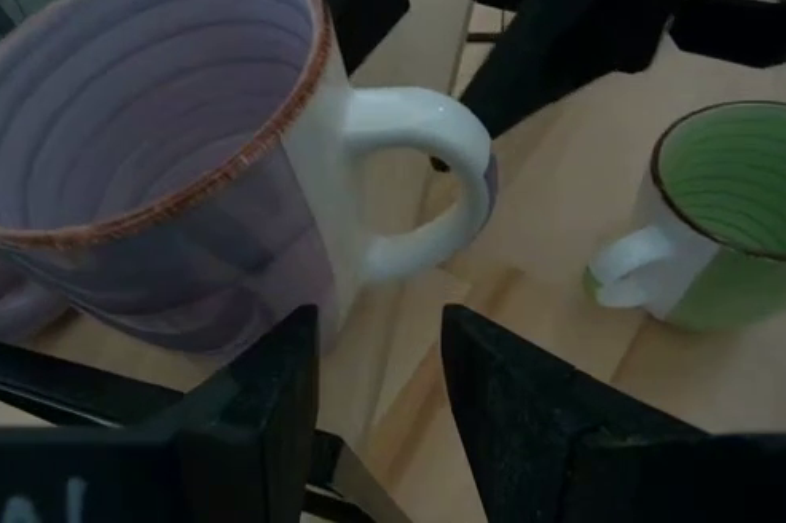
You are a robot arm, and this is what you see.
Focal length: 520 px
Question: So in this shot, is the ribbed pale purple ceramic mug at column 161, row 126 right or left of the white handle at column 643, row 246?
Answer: left

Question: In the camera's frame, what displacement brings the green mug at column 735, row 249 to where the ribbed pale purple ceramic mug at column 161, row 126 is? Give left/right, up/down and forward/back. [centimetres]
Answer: left 20.4 centimetres, up 3.5 centimetres, back 6.0 centimetres

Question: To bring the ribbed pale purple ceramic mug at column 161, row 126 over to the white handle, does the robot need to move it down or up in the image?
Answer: down

